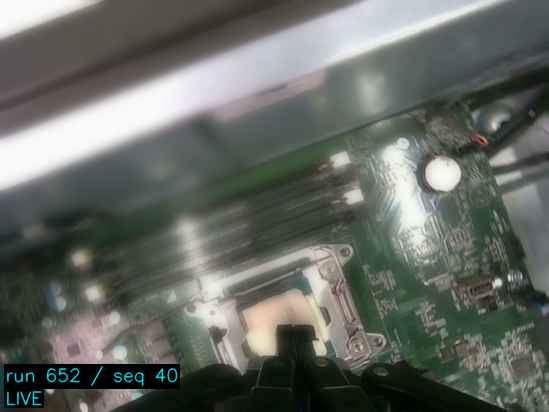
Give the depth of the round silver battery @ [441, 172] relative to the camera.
18.9 centimeters
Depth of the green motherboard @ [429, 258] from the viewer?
19.6 centimeters
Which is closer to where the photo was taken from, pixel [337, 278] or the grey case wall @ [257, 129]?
the grey case wall @ [257, 129]
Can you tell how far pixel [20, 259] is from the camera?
19.6 centimeters
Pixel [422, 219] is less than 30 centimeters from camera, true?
yes
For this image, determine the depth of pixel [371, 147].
19.5 centimeters
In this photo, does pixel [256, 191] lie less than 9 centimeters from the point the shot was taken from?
no
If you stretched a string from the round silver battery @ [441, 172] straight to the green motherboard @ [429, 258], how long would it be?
4.9 centimeters
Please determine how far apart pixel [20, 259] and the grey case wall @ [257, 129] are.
17.1 centimeters
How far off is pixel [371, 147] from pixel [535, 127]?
11.0 centimeters
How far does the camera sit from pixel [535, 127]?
21.0 centimeters
